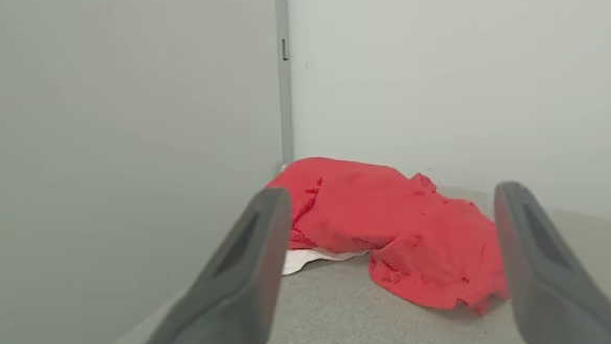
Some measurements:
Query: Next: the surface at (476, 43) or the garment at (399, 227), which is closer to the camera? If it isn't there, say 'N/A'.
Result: garment at (399, 227)
